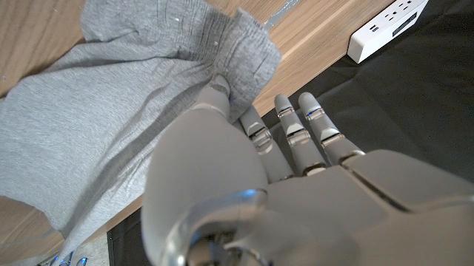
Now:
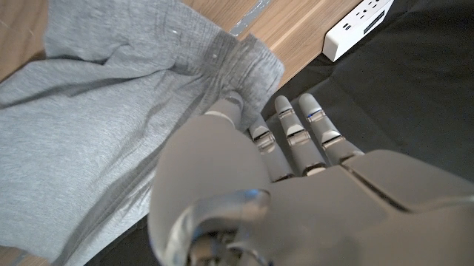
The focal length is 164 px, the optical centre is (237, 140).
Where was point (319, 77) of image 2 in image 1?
[342, 79]
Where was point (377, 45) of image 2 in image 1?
[406, 48]
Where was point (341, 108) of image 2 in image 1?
[362, 110]
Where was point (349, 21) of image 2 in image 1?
[376, 23]
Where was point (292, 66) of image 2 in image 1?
[314, 66]
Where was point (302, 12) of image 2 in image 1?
[327, 14]
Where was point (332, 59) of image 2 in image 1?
[357, 60]
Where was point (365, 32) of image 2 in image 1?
[394, 35]
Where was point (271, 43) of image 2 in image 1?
[294, 42]
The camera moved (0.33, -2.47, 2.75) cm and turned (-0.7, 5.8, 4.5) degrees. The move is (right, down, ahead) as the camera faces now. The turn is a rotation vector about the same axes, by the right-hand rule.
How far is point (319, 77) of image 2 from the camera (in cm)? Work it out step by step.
Match in image 1: (342, 79)
Lens distortion: small, but non-square pixels can throw off triangulation
Estimated depth ≈ 47.2 cm
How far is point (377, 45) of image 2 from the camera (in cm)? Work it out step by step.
Match in image 1: (406, 48)
Lens distortion: small, but non-square pixels can throw off triangulation
Estimated depth ≈ 43.0 cm
